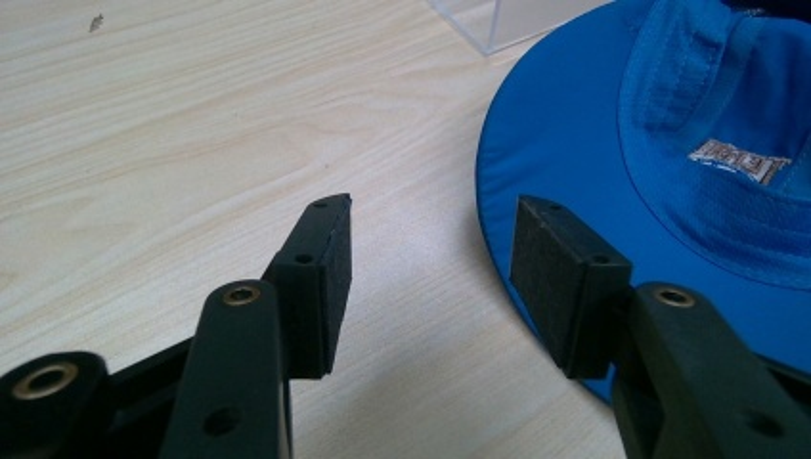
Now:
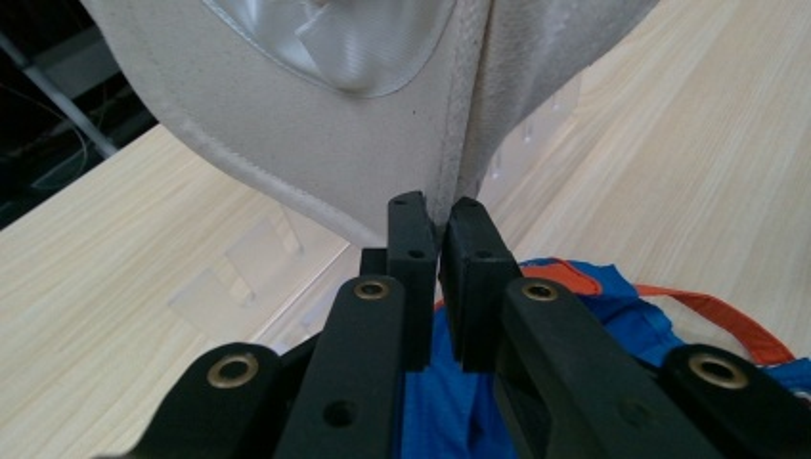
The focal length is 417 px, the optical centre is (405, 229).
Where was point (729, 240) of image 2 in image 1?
out of view
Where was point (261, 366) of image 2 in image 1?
on the gripper
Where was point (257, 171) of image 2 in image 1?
out of view
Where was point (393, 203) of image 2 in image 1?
on the gripper
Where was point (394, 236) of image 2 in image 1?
on the gripper
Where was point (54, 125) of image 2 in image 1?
out of view
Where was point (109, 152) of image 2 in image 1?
out of view
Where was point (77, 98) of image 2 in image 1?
out of view
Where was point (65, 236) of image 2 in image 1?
out of view
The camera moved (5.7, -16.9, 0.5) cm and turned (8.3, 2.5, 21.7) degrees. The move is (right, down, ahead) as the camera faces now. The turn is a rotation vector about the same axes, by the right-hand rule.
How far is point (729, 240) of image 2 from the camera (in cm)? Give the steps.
In image 1: out of view, so can't triangulate
Depth: about 24.3 cm
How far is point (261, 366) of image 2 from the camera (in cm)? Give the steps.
In image 1: it moves with the camera, so can't triangulate
Depth: about 6.2 cm
